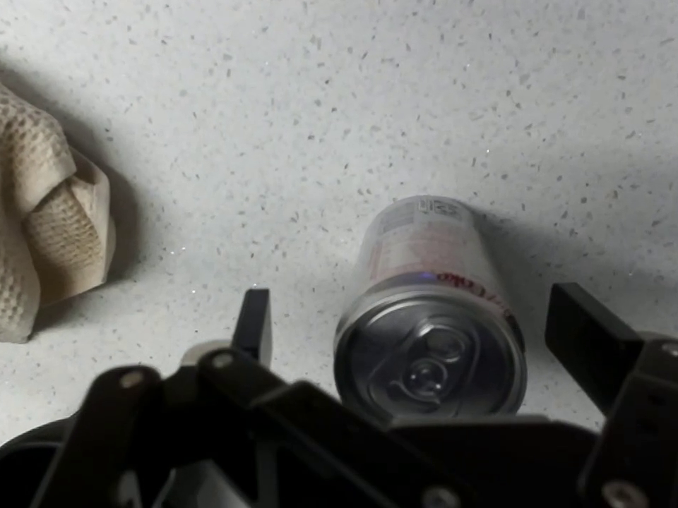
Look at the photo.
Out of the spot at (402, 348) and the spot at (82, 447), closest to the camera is the spot at (82, 447).
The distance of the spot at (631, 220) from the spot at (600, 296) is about 3.7 cm.
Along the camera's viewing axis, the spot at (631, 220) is 23.1 cm out.
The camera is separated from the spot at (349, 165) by 23.8 cm.
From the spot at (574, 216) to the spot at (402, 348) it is 13.0 cm.
